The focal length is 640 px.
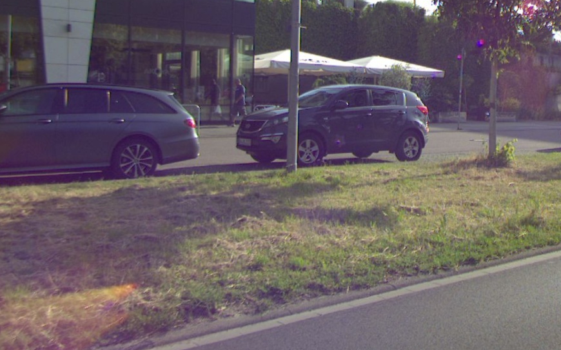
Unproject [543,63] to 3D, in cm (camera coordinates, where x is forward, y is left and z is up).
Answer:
(3822, -1662, 671)

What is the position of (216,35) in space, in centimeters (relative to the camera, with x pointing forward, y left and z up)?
(2380, 231, 497)

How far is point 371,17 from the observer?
39.1m

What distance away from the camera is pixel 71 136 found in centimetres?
1002

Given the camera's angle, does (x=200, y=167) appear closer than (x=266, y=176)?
No

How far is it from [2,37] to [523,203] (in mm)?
21683

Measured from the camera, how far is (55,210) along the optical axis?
25.3 feet

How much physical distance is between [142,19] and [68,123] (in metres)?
12.7

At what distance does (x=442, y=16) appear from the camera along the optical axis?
11.8 m

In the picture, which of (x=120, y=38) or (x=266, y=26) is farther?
(x=266, y=26)

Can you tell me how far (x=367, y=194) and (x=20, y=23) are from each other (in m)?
15.4

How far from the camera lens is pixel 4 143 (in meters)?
9.63

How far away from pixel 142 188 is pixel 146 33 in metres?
14.6

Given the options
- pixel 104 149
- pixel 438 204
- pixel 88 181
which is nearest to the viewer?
pixel 438 204

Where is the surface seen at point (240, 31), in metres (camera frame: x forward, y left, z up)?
(23.75, 1.43, 5.10)

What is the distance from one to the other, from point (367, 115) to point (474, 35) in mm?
2777

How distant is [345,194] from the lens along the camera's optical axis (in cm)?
881

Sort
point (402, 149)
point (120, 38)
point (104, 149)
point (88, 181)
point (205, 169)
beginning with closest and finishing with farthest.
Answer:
point (88, 181) → point (104, 149) → point (205, 169) → point (402, 149) → point (120, 38)

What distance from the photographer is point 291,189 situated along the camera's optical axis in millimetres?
9175

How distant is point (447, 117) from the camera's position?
30.2 meters

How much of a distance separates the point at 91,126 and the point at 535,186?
22.6ft

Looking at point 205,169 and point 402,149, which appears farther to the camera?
point 402,149

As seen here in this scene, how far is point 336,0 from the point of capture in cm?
3988
